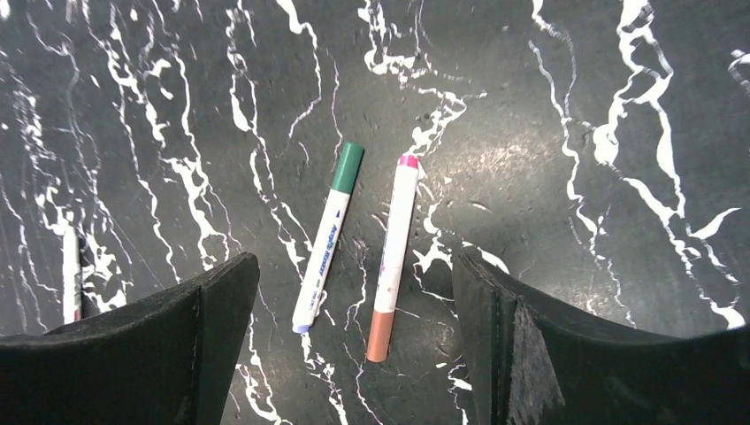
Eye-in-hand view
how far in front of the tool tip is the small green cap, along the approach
approx. 95 millimetres
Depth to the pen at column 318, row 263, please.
approx. 236 millimetres
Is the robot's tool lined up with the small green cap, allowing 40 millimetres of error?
yes
